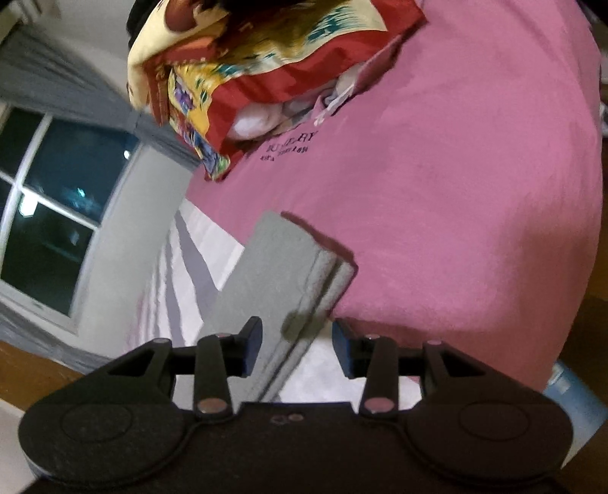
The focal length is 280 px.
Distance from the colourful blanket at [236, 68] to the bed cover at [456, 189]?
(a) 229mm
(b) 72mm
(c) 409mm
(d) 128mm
c
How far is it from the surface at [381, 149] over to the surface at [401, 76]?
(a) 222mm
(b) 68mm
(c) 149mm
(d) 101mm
d
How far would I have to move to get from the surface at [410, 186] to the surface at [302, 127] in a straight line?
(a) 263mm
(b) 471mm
a
